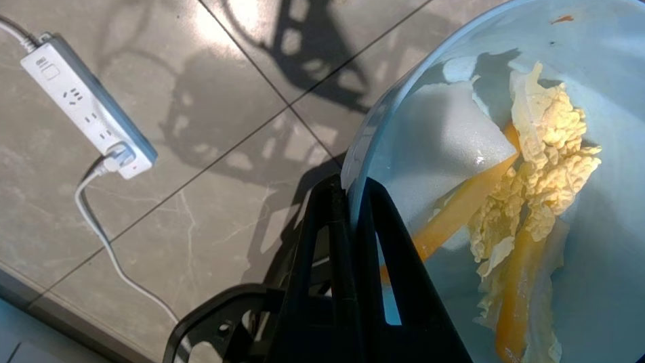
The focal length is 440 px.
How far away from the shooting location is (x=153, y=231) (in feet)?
2.579

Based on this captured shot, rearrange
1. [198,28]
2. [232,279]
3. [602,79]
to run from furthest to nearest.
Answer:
1. [232,279]
2. [198,28]
3. [602,79]

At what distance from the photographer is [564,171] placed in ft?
0.488

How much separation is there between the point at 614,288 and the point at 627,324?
0.013 meters

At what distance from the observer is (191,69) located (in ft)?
2.106

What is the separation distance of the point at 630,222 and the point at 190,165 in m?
0.656

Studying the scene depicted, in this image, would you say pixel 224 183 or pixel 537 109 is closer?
pixel 537 109

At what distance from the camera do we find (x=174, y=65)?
2.089 ft

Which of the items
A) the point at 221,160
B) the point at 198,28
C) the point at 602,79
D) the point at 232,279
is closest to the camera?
the point at 602,79

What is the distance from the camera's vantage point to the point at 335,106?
685 mm

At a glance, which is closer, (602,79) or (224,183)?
(602,79)

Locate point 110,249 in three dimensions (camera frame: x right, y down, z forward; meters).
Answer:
(-0.392, 0.126, 0.802)

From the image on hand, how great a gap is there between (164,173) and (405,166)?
64.5 cm

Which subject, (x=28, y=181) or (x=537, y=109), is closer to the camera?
(x=537, y=109)

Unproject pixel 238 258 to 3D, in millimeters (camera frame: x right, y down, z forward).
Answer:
(-159, 146, 831)

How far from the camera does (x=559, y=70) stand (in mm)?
141

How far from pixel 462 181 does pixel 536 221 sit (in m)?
0.029

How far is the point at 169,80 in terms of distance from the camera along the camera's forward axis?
0.648 metres

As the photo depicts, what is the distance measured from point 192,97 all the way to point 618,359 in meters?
0.626

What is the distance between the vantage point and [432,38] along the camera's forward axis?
25.42 inches

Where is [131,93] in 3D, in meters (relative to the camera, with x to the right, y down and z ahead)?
(-0.282, -0.129, 0.653)

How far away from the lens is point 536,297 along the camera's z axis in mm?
146

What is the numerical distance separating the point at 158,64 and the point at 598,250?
0.612 m
